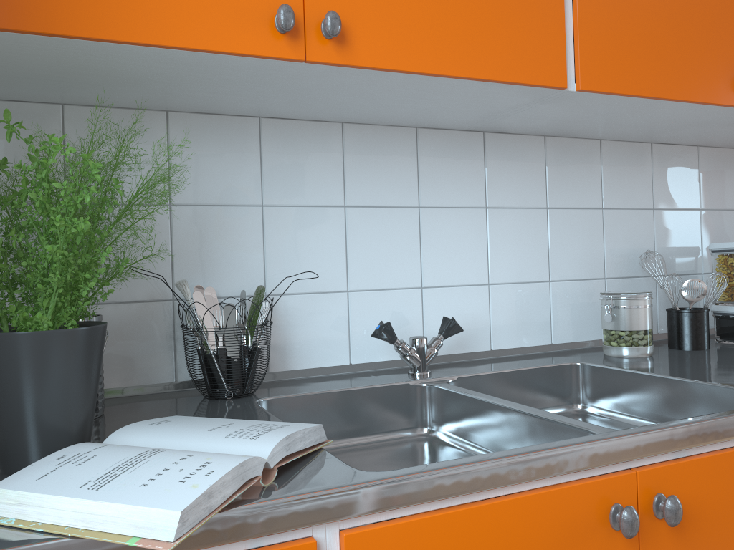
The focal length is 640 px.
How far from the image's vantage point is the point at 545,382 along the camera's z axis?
54.7 inches

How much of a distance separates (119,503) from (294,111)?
900mm

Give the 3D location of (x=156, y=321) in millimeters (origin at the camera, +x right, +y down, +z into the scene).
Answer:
(-370, 105, 1230)

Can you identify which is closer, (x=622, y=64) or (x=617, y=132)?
(x=622, y=64)

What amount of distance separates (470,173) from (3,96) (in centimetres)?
99

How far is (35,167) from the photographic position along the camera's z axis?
0.77m

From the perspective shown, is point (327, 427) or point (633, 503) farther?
point (327, 427)

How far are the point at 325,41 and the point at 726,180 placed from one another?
1.47 metres

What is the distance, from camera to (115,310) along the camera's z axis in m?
1.20

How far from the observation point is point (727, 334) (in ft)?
5.35

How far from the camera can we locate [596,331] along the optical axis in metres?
1.68

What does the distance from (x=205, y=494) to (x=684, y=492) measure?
2.14 feet

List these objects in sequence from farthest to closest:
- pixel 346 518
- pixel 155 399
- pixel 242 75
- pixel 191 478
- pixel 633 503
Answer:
pixel 155 399
pixel 242 75
pixel 633 503
pixel 346 518
pixel 191 478

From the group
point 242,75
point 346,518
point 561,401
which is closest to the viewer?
point 346,518

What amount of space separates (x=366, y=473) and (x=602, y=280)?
1.20 metres

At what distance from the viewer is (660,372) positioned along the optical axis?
1.25 m

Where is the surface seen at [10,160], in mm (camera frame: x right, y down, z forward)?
(-603, -193, 1134)

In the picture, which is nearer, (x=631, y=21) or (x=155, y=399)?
(x=155, y=399)

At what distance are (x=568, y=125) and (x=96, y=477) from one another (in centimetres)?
130

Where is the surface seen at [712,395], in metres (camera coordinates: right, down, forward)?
(0.65, 0.23, 1.13)

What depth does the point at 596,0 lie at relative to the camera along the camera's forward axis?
122 cm

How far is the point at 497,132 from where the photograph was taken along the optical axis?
156 centimetres

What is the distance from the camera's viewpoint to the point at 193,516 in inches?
21.7
